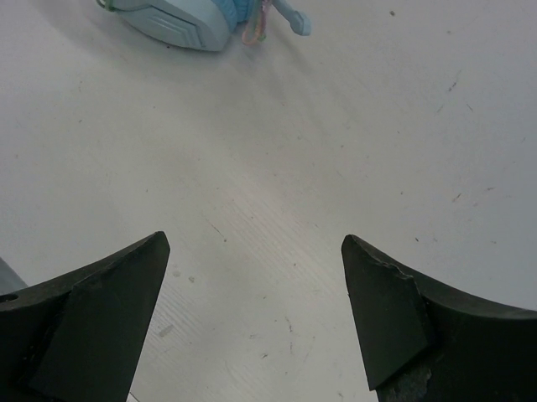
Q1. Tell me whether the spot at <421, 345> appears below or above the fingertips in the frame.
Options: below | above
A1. below

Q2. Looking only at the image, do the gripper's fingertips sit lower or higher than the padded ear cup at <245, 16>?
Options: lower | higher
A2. lower

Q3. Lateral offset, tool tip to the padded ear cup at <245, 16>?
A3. Left 2.0cm

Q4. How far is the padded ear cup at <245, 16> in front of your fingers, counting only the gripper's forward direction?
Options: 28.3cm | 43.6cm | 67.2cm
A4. 28.3cm

